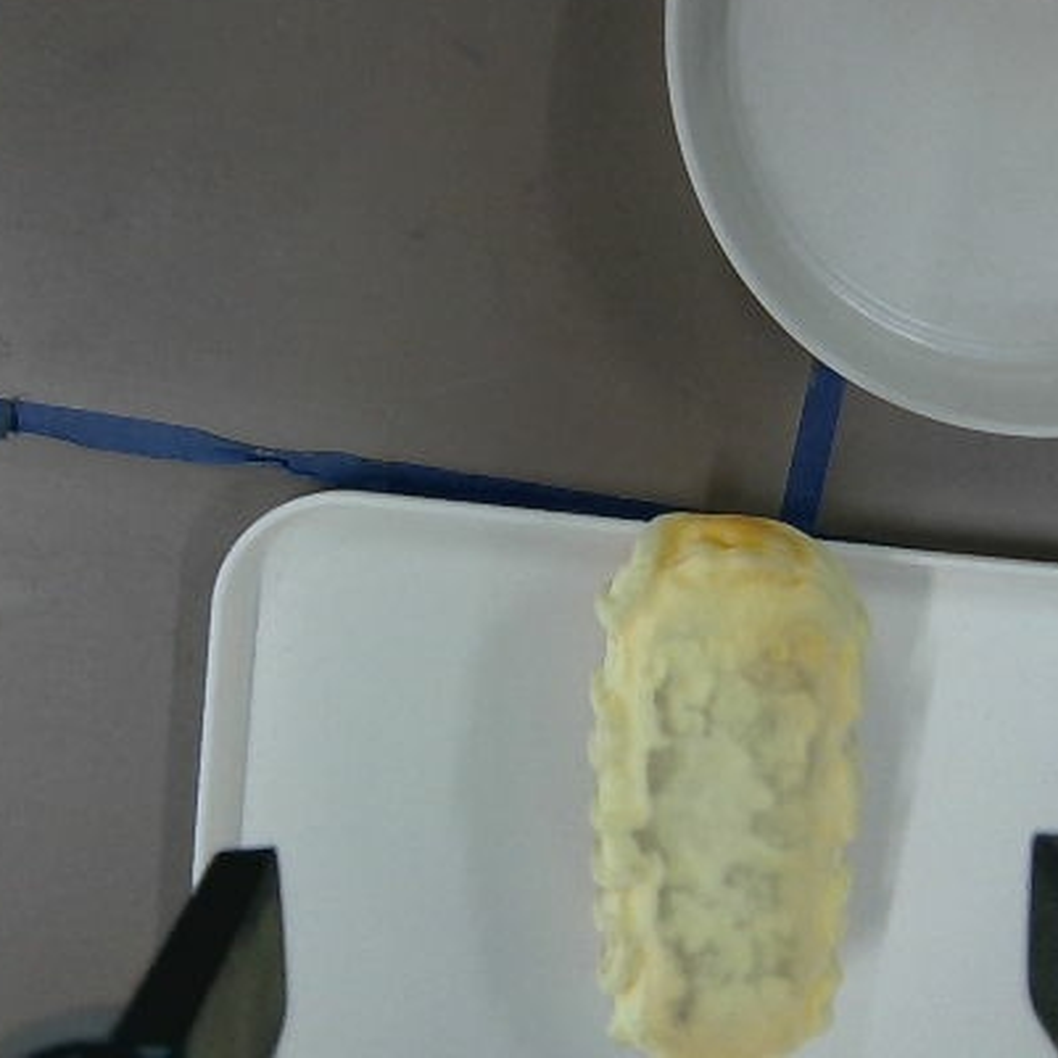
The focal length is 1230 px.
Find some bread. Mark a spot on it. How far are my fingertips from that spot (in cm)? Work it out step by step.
Where the fingertips would meet: pixel (647, 866), depth ≈ 16.0 cm
Bread: pixel (737, 623), depth ≈ 29.4 cm
Ahead = object depth − fingertip depth = 29.4 − 16.0 = 13.4 cm
Right of the fingertips ≈ 3.2 cm
Down from the fingertips ≈ -1.0 cm
Straight-line distance = √(ahead² + right² + down²) = √(13.4² + 3.2² + (-1.0)²) = 13.8 cm
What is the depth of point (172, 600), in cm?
33.6
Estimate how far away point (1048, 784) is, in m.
0.349
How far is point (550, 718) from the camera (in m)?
0.343
